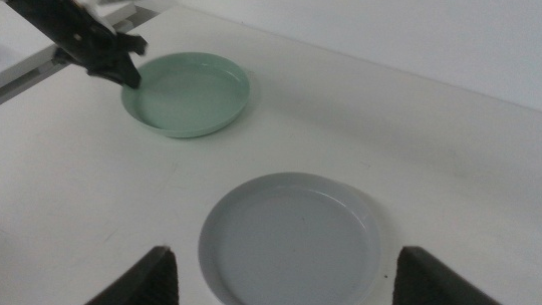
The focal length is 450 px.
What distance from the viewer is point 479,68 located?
25.41 inches

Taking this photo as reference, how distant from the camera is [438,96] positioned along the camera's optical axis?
2.099ft

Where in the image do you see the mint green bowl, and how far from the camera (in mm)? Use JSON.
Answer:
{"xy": [186, 94], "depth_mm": 691}

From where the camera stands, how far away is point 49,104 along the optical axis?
0.71 metres

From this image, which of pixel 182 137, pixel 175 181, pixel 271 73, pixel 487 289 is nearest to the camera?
pixel 487 289

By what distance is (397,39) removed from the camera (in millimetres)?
696

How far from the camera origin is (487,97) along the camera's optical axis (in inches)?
24.86

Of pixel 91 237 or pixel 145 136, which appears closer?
pixel 91 237

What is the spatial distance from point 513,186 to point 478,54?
0.21 m

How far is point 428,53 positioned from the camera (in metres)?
0.68

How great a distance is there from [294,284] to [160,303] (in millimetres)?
360

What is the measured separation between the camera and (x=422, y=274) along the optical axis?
0.327ft

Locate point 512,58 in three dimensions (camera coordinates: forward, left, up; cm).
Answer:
(60.9, -31.8, 12.4)

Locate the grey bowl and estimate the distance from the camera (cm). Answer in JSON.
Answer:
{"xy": [289, 250], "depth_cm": 47.2}

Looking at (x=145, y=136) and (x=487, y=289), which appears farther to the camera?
(x=145, y=136)

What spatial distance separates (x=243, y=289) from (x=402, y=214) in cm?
19.5

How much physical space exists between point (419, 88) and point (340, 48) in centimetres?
17.4

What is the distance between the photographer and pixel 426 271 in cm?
10.0

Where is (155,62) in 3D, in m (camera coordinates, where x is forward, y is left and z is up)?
(0.723, 0.185, 0.143)
